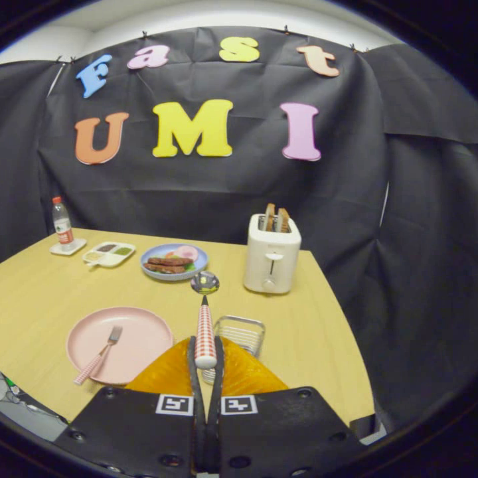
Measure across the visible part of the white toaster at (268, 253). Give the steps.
True size ≈ 11.6 cm
Edges: (247, 252), (296, 256)
Size in pixels = √((296 - 247)² + (256 - 252)²) = 49 px
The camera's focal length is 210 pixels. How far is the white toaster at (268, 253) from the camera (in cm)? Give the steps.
Depth = focal length × true size / size in pixels = 210 × 11.6 / 49 = 49.7 cm
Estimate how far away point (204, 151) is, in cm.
78.0
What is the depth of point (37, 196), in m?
0.82
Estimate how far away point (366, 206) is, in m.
0.77
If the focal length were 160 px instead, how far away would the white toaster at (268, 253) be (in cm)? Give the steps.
Depth = focal length × true size / size in pixels = 160 × 11.6 / 49 = 37.9 cm
